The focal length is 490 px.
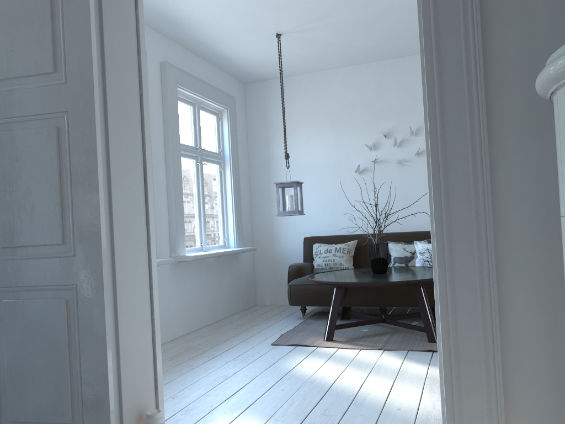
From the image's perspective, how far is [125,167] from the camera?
7.10 feet

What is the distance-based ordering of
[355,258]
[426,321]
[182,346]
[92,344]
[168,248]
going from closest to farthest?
[92,344]
[426,321]
[182,346]
[168,248]
[355,258]

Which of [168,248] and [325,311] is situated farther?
[325,311]

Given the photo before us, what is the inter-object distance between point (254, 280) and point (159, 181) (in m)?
2.24

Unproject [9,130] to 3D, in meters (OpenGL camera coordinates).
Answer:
(-1.17, 0.39, -2.09)

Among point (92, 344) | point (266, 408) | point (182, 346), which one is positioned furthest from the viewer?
point (182, 346)

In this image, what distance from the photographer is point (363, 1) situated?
4.10m

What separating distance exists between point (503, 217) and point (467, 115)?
342 mm

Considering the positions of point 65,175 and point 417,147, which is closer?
point 65,175

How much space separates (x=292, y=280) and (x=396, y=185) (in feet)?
5.35

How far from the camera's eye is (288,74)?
594cm

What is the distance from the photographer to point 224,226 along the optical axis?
5609mm

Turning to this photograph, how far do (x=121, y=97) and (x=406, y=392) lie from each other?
213cm

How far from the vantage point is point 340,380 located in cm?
301

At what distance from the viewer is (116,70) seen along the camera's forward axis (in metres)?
2.15

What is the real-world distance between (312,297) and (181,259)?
1.37m

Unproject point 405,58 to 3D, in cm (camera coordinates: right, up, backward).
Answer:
(139, 183, -552)

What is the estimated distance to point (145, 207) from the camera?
2320mm

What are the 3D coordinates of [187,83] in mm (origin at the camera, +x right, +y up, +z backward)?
(-929, 1353, -4801)

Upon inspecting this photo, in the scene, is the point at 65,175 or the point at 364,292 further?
the point at 364,292

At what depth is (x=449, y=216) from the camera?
1.56 meters

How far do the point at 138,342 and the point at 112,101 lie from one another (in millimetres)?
1060

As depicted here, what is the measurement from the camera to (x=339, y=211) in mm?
5808
